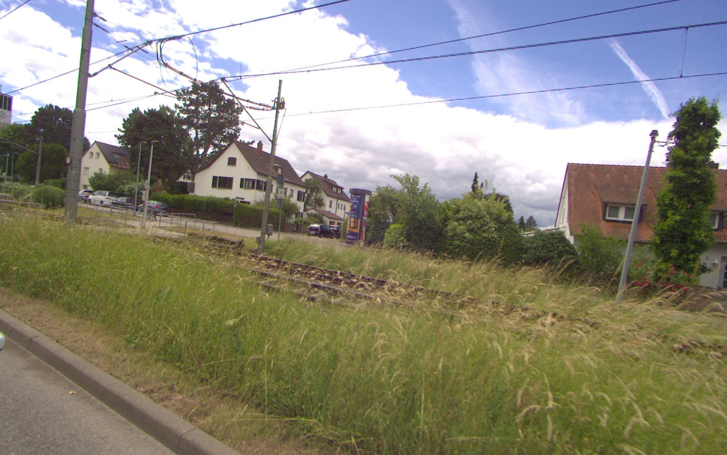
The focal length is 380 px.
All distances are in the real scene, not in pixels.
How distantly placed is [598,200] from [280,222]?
3017 cm

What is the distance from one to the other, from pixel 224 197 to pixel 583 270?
42013mm

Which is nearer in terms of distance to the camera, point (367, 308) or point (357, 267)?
point (367, 308)

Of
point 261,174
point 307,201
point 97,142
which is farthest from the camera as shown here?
point 97,142

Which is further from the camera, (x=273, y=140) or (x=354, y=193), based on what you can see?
(x=354, y=193)

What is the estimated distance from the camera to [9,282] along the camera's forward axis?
18.1 feet

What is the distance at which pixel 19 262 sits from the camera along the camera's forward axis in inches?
217

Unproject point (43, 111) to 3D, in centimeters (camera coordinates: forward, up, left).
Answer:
(7303, 2097, 6049)

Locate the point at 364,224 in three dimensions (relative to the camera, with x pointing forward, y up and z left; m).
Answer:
(27.43, 0.19, -0.10)

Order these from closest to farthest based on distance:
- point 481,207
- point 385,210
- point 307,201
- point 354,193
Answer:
point 481,207, point 354,193, point 385,210, point 307,201

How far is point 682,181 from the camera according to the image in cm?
1655

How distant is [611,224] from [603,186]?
12.0 ft

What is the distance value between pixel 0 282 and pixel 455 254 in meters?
18.6

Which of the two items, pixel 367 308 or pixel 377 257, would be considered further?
pixel 377 257

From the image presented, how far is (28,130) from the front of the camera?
235ft

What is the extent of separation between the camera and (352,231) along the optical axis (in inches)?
1075

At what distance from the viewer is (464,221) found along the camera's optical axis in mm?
21608

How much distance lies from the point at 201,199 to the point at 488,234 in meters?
31.6

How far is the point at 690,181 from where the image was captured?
16326 millimetres

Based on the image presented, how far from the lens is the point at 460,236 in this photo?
2105 centimetres

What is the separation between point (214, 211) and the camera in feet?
132

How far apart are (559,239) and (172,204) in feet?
132

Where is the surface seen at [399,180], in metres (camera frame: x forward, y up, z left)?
(23.30, 2.75, -2.16)
